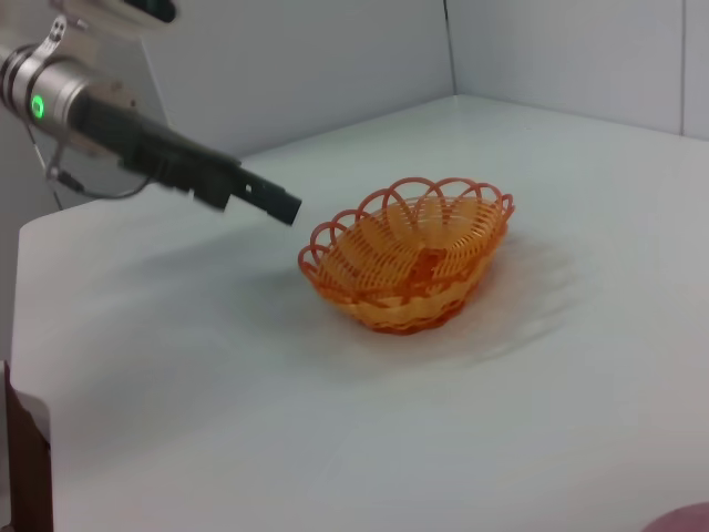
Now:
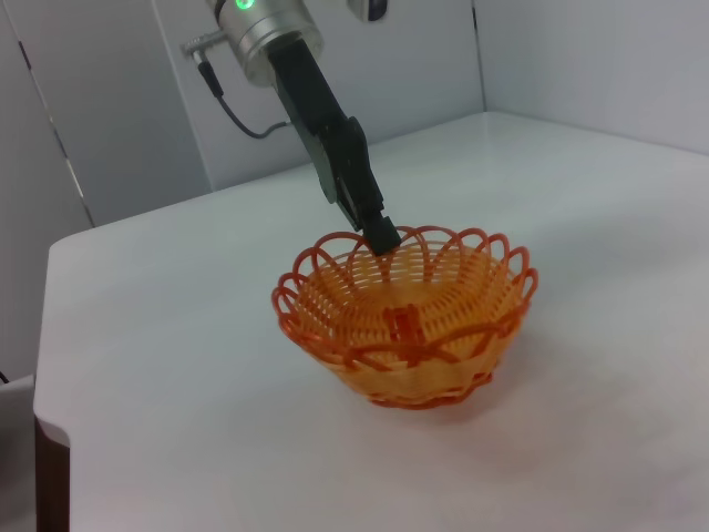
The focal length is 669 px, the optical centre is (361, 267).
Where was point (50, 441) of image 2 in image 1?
[26, 413]
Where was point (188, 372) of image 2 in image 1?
[167, 344]
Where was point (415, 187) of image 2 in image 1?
[388, 167]
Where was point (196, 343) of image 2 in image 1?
[173, 316]
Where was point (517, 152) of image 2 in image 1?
[487, 132]
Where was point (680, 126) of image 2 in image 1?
[643, 105]
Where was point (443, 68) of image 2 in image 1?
[413, 51]
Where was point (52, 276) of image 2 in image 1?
[23, 256]
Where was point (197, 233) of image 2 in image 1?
[170, 213]
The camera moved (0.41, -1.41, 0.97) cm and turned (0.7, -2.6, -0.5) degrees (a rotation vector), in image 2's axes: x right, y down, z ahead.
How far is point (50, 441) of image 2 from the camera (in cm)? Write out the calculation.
In image 1: (26, 413)
Lens distortion: small
With the camera's turn undone = (26, 413) rotated by (-0.7, 2.6, 0.5) degrees = (61, 416)
Parallax in y = 416 − 441 = -25 px
Pixels from centre = 416 − 267 = 149 px
Depth = (focal length × move down − pixels from centre × move ahead) / parallax = (669 × (-1.41) − 149 × 0.97) / (-25) = (-943.29 − 144.53) / (-25) = -1087.82 / (-25) = 43.5 cm
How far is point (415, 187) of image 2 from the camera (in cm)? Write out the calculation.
In image 1: (388, 167)
Lens distortion: small
With the camera's turn undone = (388, 167) rotated by (-0.7, 2.6, 0.5) degrees = (419, 175)
Parallax in y = 175 − 187 = -12 px
Pixels from centre = 175 − 267 = -92 px
Depth = (focal length × move down − pixels from centre × move ahead) / parallax = (669 × (-1.41) − (-92) × 0.97) / (-12) = (-943.29 − (-89.24)) / (-12) = -854.05 / (-12) = 71.2 cm
